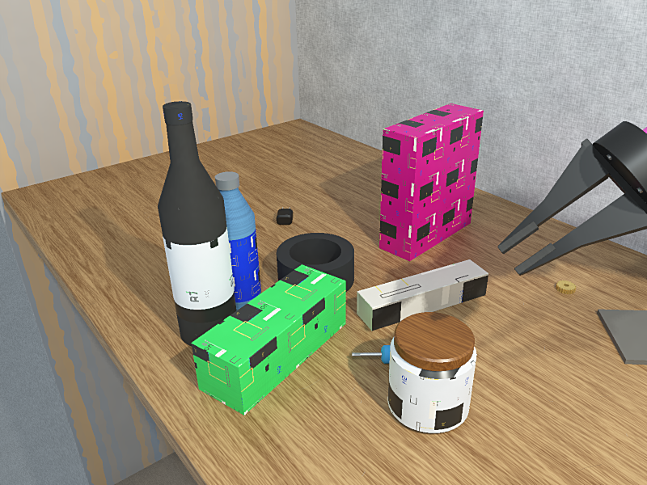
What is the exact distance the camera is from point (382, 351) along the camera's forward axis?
2.292 feet

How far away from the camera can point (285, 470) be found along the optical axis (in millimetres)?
575

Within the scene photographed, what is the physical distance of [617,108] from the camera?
88.1 centimetres

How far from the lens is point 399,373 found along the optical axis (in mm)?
592

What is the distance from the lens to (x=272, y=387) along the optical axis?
67.1cm

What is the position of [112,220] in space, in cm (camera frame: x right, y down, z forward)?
(-38.3, -4.0, 106.0)

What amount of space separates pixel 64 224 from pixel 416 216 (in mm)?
629

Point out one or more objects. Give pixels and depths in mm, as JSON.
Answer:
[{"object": "gear", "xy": [565, 287], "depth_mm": 830}, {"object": "jar", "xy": [431, 372], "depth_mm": 571}, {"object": "box", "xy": [428, 179], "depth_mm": 870}, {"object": "bottle", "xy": [194, 232], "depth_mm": 659}]

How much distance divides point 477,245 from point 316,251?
26.8 cm

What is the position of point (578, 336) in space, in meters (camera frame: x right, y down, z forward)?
(0.325, 0.120, 0.745)

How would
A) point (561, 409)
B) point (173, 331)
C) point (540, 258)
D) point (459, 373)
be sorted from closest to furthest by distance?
point (540, 258)
point (459, 373)
point (561, 409)
point (173, 331)

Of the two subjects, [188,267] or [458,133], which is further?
[458,133]

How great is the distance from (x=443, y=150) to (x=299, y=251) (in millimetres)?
264

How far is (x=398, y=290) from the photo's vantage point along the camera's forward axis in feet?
2.548

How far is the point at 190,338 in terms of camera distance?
737mm

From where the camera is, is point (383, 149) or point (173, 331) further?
point (383, 149)

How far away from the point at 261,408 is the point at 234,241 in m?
0.218

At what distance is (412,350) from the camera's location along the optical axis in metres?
0.576
